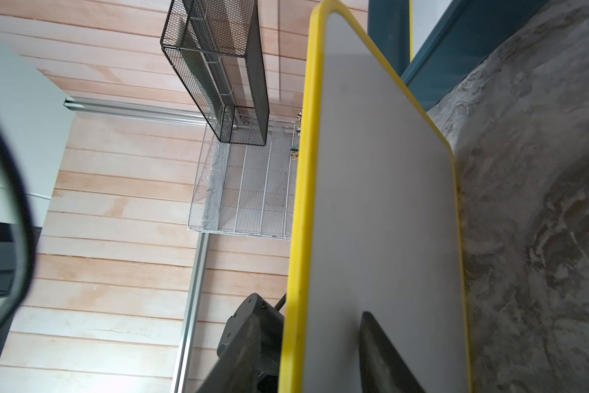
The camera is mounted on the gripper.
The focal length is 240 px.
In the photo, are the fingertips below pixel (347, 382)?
No.
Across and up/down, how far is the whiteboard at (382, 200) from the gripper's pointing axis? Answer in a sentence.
Move 3.6 cm right and 2.8 cm up.
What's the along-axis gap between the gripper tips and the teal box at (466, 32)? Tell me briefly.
Around 15.0 cm to go.
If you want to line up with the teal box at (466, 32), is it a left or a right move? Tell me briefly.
From what I can see, right.
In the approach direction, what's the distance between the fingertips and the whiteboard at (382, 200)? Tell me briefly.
Around 4.7 cm to go.
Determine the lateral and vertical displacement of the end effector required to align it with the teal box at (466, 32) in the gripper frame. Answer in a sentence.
Move the gripper 11.5 cm right and 10.5 cm up.
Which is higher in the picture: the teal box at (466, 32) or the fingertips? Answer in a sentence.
The teal box at (466, 32) is higher in the picture.
